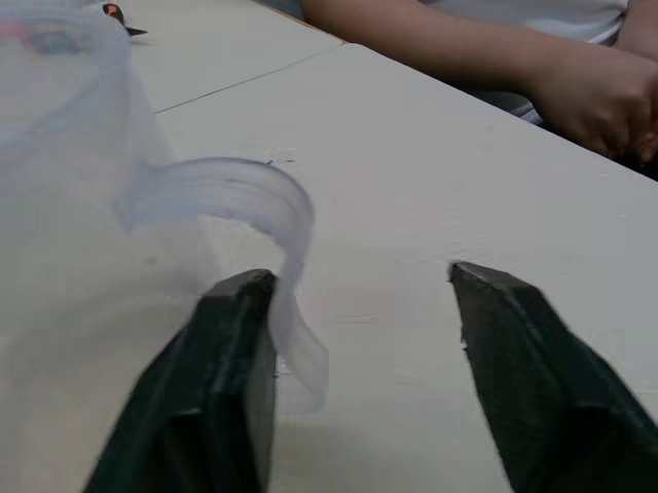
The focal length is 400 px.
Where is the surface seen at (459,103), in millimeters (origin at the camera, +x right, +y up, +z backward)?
(95, 103, -293)

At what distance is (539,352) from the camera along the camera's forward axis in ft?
0.202

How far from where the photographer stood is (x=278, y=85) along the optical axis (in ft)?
1.011

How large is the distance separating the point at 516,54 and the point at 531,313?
1.255 ft

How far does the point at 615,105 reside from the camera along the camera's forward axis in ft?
1.095

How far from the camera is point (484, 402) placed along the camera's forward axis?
0.081 meters

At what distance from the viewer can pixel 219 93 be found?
11.78 inches

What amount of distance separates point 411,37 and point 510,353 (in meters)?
0.392

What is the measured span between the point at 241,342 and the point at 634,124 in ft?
1.334

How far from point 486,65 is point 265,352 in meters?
0.395

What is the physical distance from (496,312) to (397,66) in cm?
31.6

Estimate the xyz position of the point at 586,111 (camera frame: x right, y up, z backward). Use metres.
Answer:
(0.225, 0.116, -0.345)

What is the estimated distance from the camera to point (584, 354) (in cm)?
6.1

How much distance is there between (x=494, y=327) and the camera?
76mm

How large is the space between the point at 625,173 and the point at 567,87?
6.62 inches

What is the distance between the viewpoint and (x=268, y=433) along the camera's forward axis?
0.237 ft

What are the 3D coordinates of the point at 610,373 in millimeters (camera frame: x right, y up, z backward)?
(43, -20, -60)

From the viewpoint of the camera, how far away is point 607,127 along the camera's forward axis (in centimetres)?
34.1
